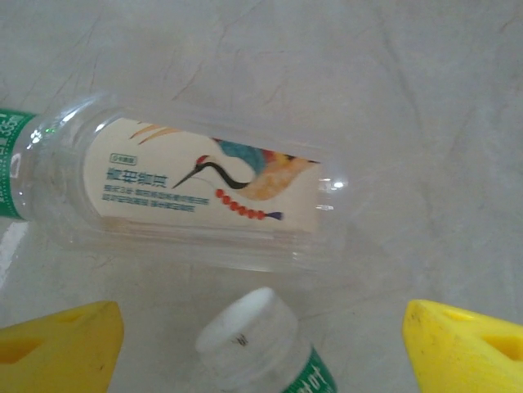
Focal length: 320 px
Question: what's the in-plane offset to the green-and-white label at pixel (13, 120) from the tool tip's line
Answer: Correction is 8 centimeters to the left and 5 centimeters up.

Question: If the hand keeps moving straight where it points, how far until the fingertips are level with the green-and-white label at pixel (13, 120)?
Answer: The green-and-white label at pixel (13, 120): 4 centimeters.

